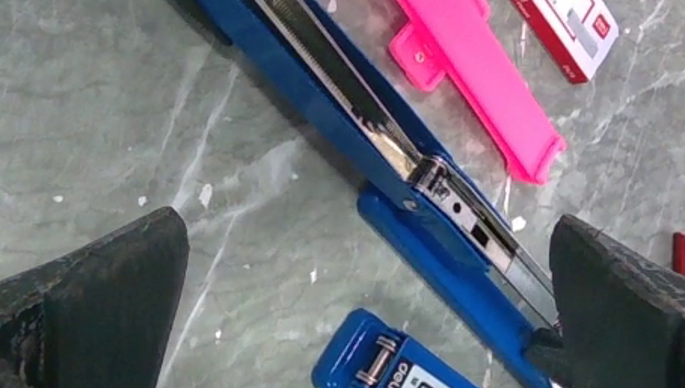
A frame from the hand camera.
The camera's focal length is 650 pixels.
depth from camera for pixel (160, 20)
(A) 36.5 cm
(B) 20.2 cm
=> (B)
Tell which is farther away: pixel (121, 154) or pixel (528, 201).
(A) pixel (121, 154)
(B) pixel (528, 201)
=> (B)
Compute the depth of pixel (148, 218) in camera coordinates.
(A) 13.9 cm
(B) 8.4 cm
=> (A)
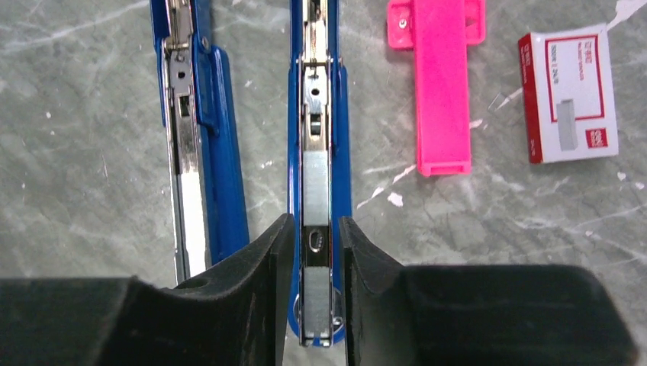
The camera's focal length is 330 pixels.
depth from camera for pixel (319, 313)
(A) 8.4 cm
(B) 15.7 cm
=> (B)
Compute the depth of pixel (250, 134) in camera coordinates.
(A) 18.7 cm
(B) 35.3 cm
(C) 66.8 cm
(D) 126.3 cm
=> (A)
